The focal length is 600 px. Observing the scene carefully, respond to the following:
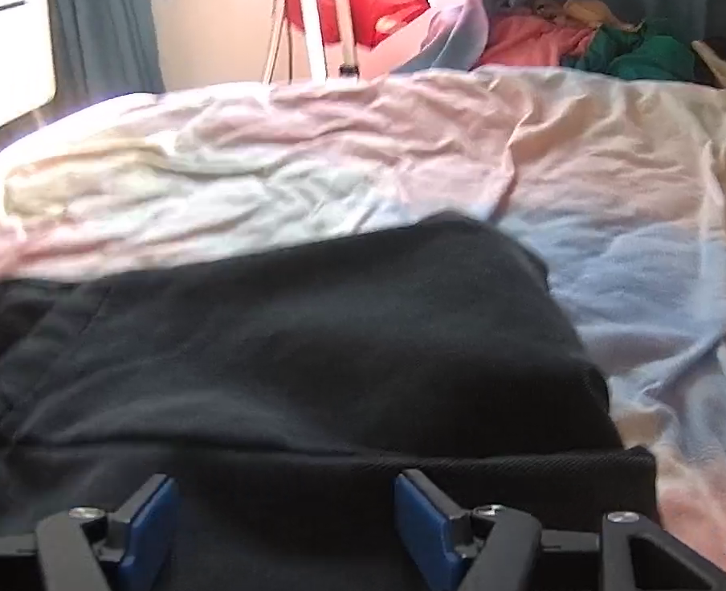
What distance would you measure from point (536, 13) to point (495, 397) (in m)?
1.53

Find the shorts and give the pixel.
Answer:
[274,371]

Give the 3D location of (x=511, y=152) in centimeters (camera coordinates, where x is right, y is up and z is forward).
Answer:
(14.2, 13.5, 54.3)

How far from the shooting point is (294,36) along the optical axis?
136.6 centimetres

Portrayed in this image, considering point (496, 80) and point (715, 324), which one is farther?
point (496, 80)

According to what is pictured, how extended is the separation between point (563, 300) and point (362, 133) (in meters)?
0.34

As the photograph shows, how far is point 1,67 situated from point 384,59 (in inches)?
38.37

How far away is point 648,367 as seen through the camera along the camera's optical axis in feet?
0.95

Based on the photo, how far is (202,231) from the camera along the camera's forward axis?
45.9 cm

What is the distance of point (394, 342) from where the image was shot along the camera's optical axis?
22.6 centimetres

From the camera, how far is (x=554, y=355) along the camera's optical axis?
0.21 meters

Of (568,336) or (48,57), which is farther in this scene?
(48,57)

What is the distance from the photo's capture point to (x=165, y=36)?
1747mm

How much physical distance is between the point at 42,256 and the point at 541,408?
394 millimetres

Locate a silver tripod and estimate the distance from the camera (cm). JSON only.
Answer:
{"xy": [311, 0], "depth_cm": 119.1}

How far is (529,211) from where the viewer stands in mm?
455

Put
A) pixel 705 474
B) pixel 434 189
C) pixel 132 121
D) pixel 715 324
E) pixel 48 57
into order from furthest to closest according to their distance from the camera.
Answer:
1. pixel 48 57
2. pixel 132 121
3. pixel 434 189
4. pixel 715 324
5. pixel 705 474

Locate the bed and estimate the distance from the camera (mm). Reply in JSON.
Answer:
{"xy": [715, 297], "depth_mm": 332}

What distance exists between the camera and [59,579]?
0.07 m

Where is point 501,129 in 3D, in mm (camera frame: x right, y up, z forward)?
(147, 175, 602)
